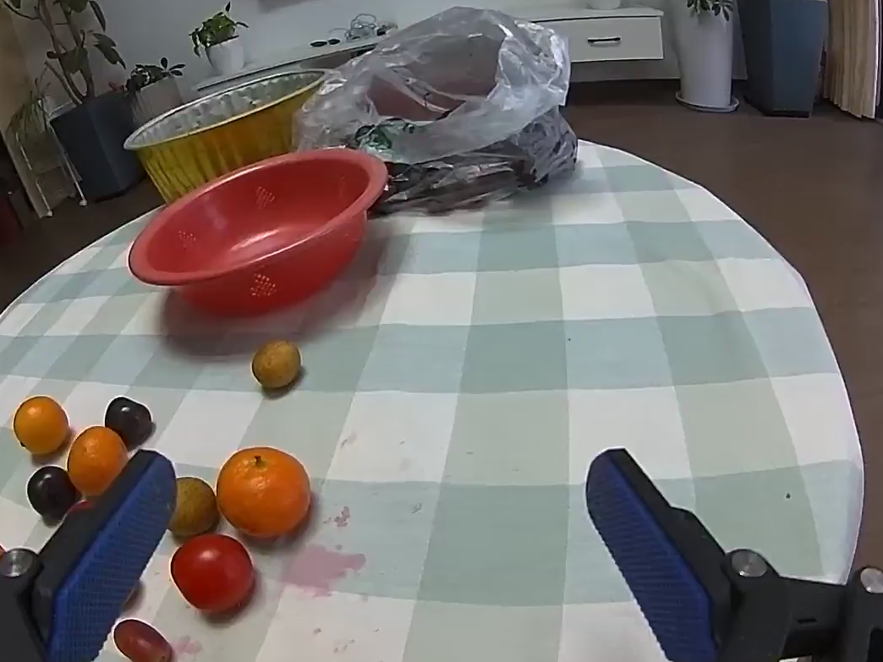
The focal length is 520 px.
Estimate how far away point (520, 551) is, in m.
0.176
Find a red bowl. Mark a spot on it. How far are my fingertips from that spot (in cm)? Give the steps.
Where the fingertips would meet: pixel (384, 452), depth ~ 12.9 cm
Red bowl: pixel (267, 261), depth ~ 28.8 cm
Ahead = object depth - fingertip depth = 28.8 - 12.9 = 15.9 cm
Right of the fingertips ~ -6.5 cm
Down from the fingertips ~ -6.3 cm
Total distance = sqrt(ahead**2 + right**2 + down**2) = sqrt(15.9**2 + (-6.5)**2 + (-6.3)**2) = 18.3 cm
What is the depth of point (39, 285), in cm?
50.8
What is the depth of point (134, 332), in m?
0.370
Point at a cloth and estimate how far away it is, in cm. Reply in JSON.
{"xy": [451, 612], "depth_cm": 16.3}
